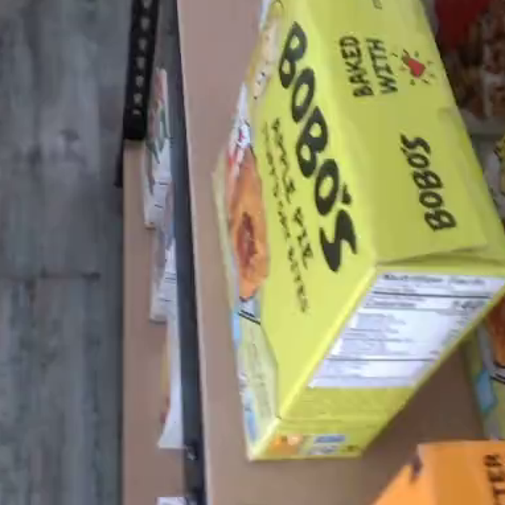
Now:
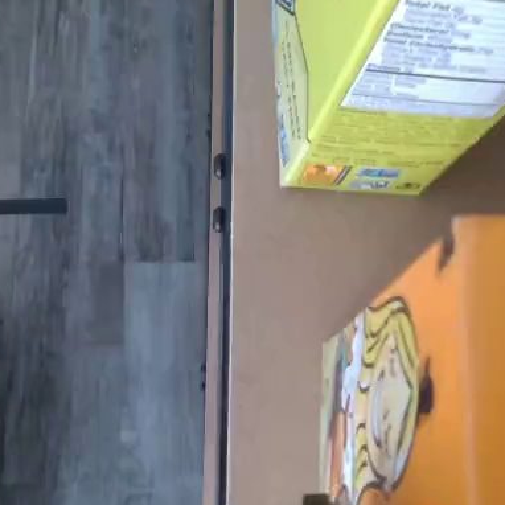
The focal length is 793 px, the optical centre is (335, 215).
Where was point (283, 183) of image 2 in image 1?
[251, 457]
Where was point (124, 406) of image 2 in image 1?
out of view
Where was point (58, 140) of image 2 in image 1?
out of view
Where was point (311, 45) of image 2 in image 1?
[279, 345]
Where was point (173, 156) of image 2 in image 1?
[83, 462]
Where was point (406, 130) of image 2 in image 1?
[353, 401]
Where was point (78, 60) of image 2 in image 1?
out of view
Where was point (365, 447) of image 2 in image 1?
out of view
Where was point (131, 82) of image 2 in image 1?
[40, 391]
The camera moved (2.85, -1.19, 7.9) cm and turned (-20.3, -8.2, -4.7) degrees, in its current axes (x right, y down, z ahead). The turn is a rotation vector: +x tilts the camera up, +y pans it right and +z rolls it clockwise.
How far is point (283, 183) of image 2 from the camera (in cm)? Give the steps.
Same point in image 1: (251, 457)
Lens distortion: small
With the camera's turn undone = (251, 457) rotated by (20.3, 8.2, 4.7) degrees = (360, 166)
Parallax in x = 360 − 283 = 77 px
Pixels from centre = 360 − 335 = 25 px
Depth = (focal length × move right − pixels from centre × move ahead) ÷ parallax = (793 × 2.85 − 25 × 7.9) ÷ 77 = (2260.05 − 197.5) ÷ 77 = 2062.55 ÷ 77 = 26.8 cm
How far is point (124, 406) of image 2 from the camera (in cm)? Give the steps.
Same point in image 1: out of view, so can't triangulate
Depth by eye ≈ 91.6 cm
